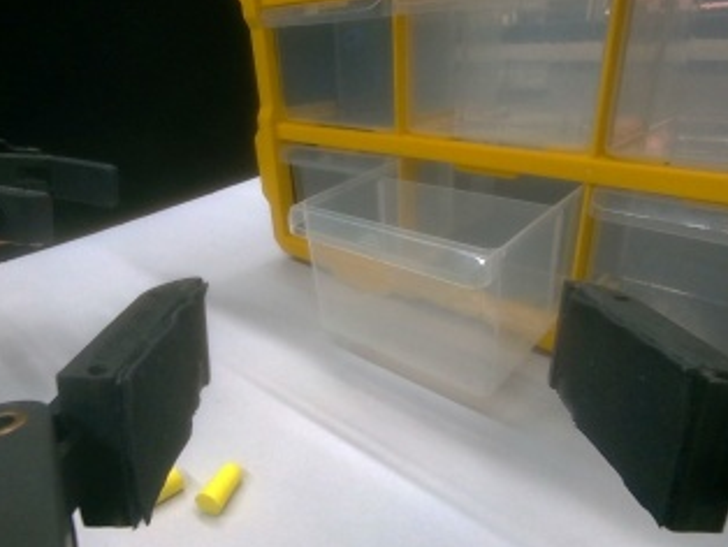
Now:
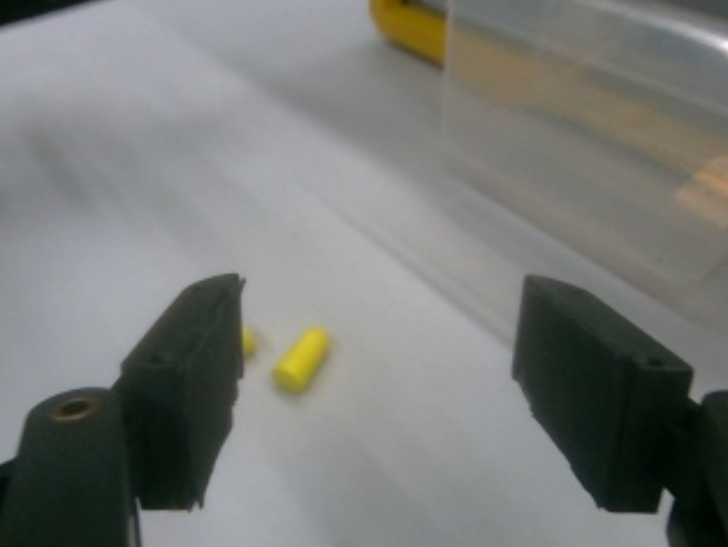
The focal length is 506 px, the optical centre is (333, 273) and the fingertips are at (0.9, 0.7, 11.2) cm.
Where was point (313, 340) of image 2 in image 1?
[229, 471]
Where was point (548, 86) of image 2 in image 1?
[396, 279]
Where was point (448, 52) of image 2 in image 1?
[314, 259]
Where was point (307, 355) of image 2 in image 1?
[224, 483]
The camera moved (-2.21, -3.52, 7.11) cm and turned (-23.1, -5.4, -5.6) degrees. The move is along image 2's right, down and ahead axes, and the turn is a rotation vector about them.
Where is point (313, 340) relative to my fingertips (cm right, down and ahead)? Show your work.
Same point in image 1: (229, 471)
Lens distortion: small
Corrected for the turn = (229, 471) rotated by (23.1, 5.4, 5.6) degrees = (276, 249)
Shift in y = 249 − 340 = -91 px
Pixels from centre = 249 − 273 = -24 px
Depth = (focal length × move down − pixels from centre × move ahead) ÷ shift = (506 × (-3.52) − (-24) × 7.11) ÷ (-91) = (-1781.12 − (-170.64)) ÷ (-91) = -1610.48 ÷ (-91) = 17.7 cm
Right of the camera = (x − centre x) × depth ÷ focal length = (313 − 333) × 17.7 ÷ 506 = -0.7 cm
Down from the camera = (y − centre y) × depth ÷ focal length = (340 − 273) × 17.7 ÷ 506 = 2.3 cm
From the fingertips = (right, down, depth) − fingertips = (-0.7, 2.3, 17.7) − (0.9, 0.7, 11.2) = (-1.6, 1.6, 6.5) cm
Is that point where the fingertips would close? no
